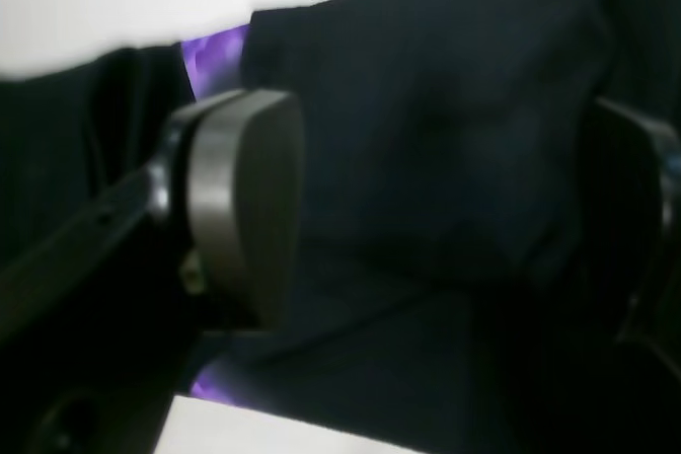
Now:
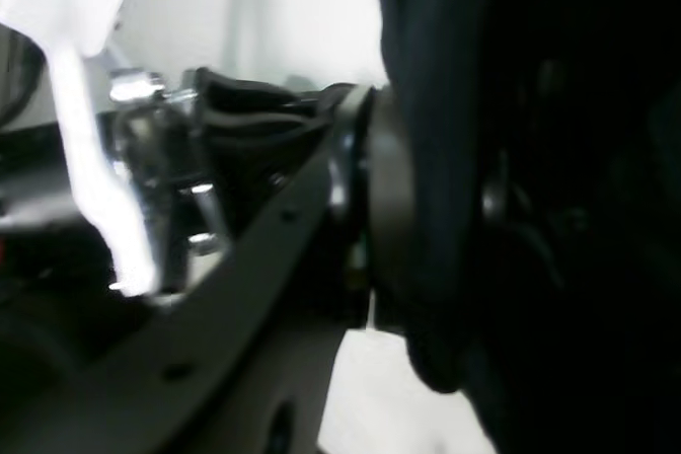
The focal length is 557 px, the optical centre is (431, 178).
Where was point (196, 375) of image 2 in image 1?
on the gripper
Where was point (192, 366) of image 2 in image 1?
on the gripper
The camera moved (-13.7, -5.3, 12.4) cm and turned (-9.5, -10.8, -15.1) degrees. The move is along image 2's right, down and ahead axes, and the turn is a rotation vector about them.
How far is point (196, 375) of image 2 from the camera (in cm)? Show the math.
In image 1: it moves with the camera, so can't triangulate
Depth ≈ 5.7 cm
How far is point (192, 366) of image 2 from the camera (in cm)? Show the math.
In image 1: it moves with the camera, so can't triangulate
Depth ≈ 5.9 cm
